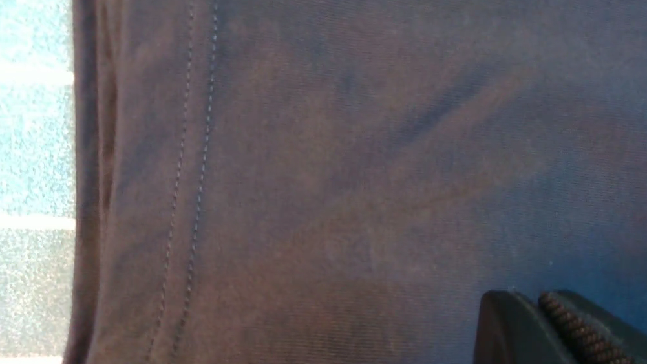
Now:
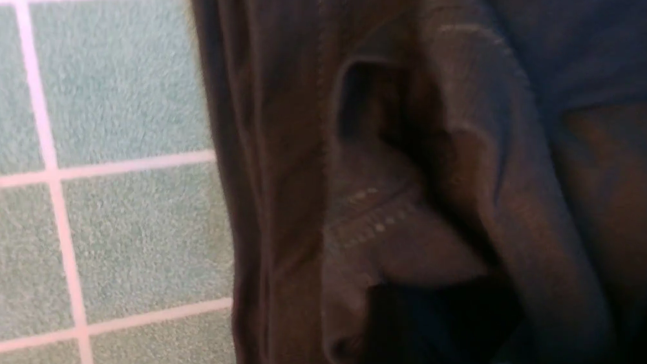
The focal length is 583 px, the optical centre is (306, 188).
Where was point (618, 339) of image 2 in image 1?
on the gripper
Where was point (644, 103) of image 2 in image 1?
out of view
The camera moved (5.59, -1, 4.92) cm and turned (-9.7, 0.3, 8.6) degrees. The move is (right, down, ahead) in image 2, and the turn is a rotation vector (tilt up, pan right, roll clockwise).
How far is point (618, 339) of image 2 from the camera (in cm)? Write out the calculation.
In image 1: it moves with the camera, so can't triangulate
Estimated depth ≈ 11.1 cm
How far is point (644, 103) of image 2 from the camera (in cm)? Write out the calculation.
In image 1: out of view, so can't triangulate
Estimated depth ≈ 11.9 cm
